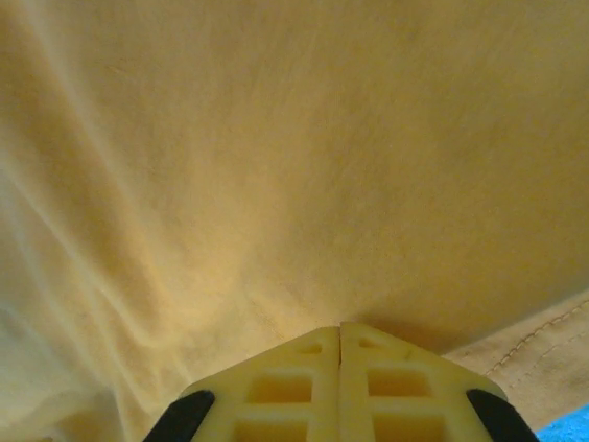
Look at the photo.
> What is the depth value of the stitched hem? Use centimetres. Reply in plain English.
The distance between the lens and the stitched hem is 9.5 cm.
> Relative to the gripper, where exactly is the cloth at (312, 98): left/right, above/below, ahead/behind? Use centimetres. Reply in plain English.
The displacement from the fingertips to the cloth in the end-effector frame is 0.6 cm left, 5.2 cm up and 1.9 cm forward.
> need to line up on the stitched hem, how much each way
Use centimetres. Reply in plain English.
The sideways and vertical offset from the gripper's axis to the stitched hem is 5.3 cm right and 0.1 cm up.
